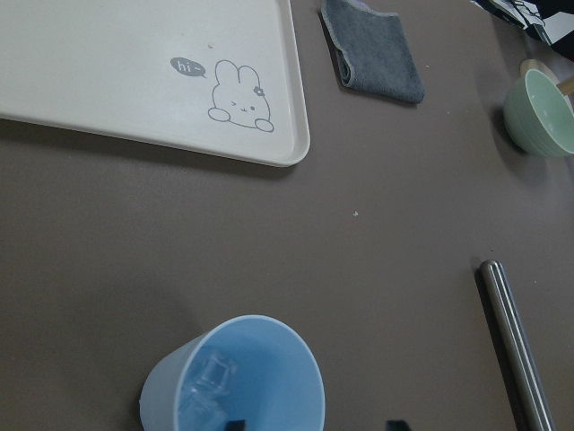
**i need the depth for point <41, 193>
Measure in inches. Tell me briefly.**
Measured from the camera, point <41, 193> is 9.6 inches away.

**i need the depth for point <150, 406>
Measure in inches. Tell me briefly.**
Measured from the camera, point <150, 406> is 8.1 inches away.

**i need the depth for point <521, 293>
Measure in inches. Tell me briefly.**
Measured from the camera, point <521, 293> is 18.9 inches away.

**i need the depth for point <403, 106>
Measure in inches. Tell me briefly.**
Measured from the camera, point <403, 106> is 18.9 inches away.

